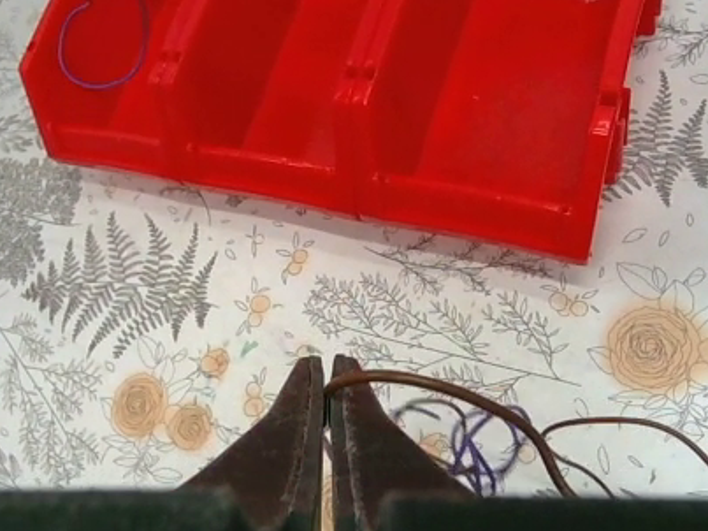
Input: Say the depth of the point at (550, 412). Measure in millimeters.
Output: 333 millimeters
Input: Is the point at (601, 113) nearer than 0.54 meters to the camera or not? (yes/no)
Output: yes
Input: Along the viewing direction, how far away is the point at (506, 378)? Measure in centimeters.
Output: 34.5 centimeters
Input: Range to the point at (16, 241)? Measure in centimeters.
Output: 50.0 centimeters
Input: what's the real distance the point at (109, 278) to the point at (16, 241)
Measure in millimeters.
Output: 99 millimeters
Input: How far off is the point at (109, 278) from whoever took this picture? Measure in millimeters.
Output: 457 millimeters
